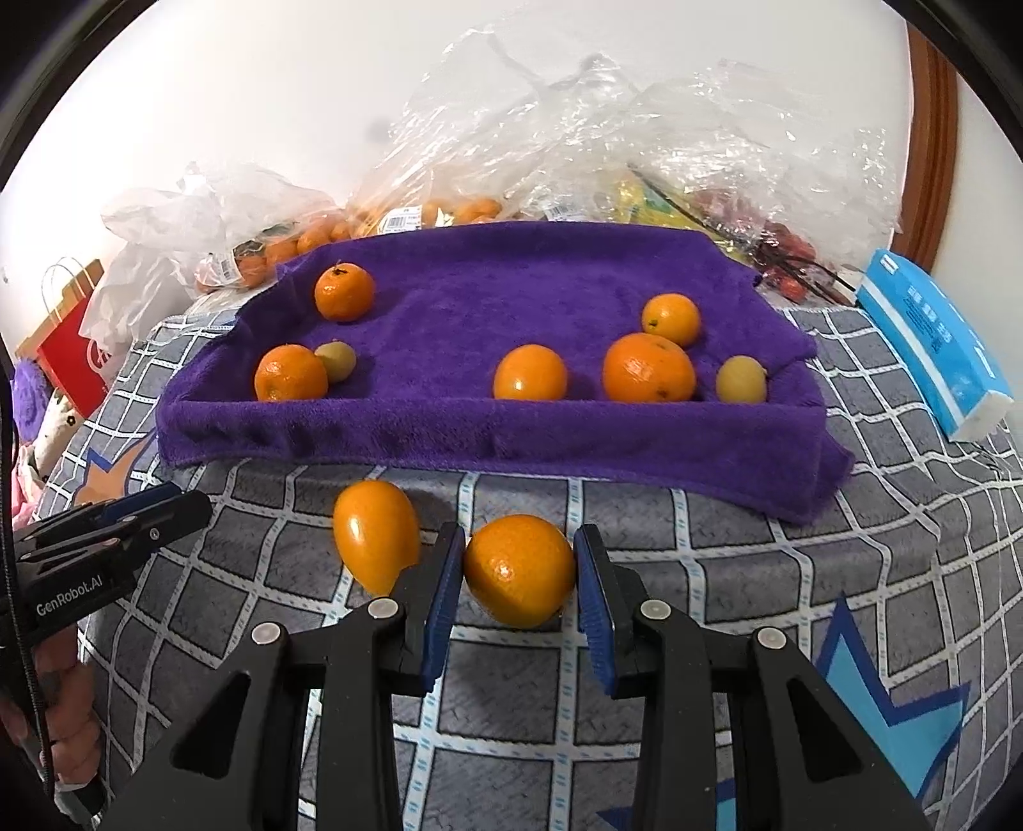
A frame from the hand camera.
teleop here, will the round orange fit between the pads at 2 inches open? Answer yes or no.
=> Yes.
Is it the grey checked cloth or the plastic bags that's closer to the camera?
=> The grey checked cloth, it seems.
which one closer to camera, the purple towel or the round orange?
=> It looks like the round orange is nearer.
